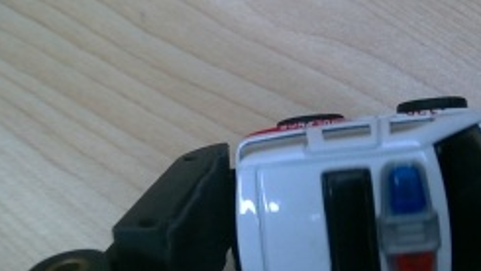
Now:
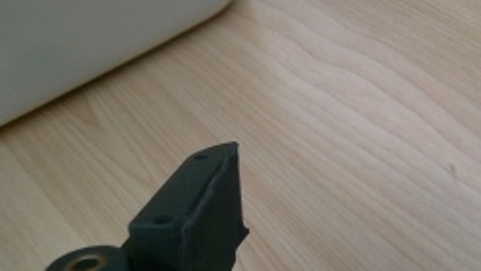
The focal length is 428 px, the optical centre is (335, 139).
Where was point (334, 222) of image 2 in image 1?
out of view
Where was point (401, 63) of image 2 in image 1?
out of view
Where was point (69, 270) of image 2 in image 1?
on the gripper
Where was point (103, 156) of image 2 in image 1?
out of view
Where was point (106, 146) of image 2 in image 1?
out of view
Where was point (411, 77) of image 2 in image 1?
out of view
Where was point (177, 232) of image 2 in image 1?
on the gripper
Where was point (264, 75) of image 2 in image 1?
out of view
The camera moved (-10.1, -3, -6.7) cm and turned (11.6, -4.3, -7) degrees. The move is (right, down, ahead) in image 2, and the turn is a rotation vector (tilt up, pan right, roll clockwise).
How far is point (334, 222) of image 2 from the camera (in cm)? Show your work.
Match in image 1: out of view, so can't triangulate
Estimated depth: about 19.4 cm
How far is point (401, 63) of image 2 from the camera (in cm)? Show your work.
Match in image 1: out of view, so can't triangulate
Estimated depth: about 23.2 cm
